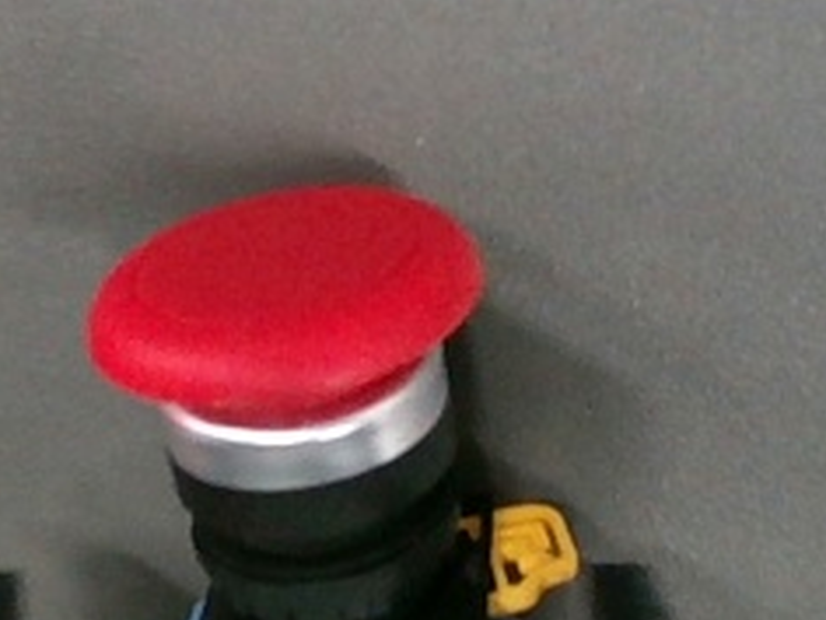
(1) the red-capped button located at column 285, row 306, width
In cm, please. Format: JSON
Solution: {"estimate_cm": 3.7}
